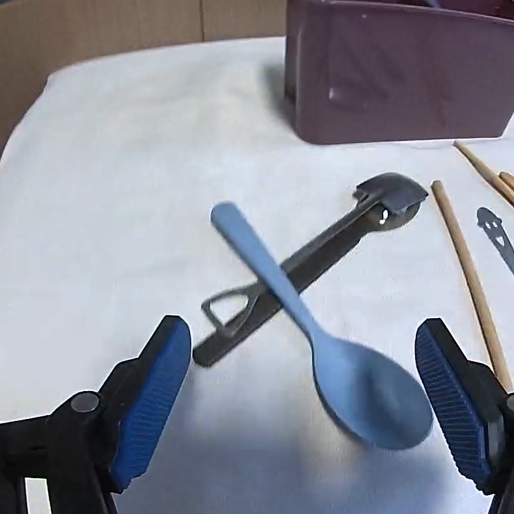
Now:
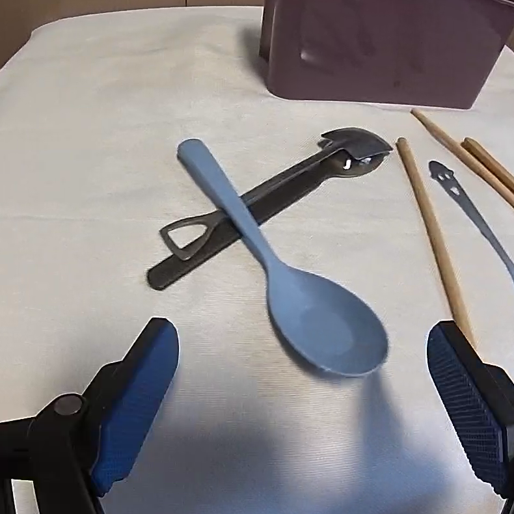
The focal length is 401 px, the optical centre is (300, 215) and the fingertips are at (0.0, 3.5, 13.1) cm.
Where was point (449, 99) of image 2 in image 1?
[482, 128]
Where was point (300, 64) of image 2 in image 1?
[328, 105]
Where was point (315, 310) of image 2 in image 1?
[359, 382]
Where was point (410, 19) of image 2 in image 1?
[437, 51]
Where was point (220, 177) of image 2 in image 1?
[257, 245]
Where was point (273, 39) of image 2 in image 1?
[299, 80]
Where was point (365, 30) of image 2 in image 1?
[393, 64]
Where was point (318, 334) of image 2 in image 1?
[363, 407]
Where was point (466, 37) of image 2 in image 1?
[496, 64]
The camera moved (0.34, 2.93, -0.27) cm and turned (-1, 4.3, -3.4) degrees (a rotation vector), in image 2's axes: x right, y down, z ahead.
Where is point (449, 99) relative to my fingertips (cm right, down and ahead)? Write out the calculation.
Same point in image 1: (482, 128)
Lens distortion: too large to triangulate
Estimated depth ~ 29.7 cm
Right of the camera ~ 12.0 cm
Down from the camera ~ -9.3 cm
From the fingertips = (right, down, depth) - fingertips = (12.0, -9.3, 29.7) - (0.0, 3.5, 13.1) = (12.0, -12.8, 16.6) cm
Would closing now pinch that exact spot? no
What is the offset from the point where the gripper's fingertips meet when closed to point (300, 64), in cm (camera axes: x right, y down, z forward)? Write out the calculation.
Same point in image 1: (328, 105)
Lens distortion: too large to triangulate
Estimated depth ~ 25.3 cm
Right of the camera ~ 0.0 cm
Down from the camera ~ -10.0 cm
From the fingertips = (right, down, depth) - fingertips = (0.0, -10.0, 25.3) - (0.0, 3.5, 13.1) = (0.0, -13.5, 12.2) cm
Would closing now pinch that exact spot? no
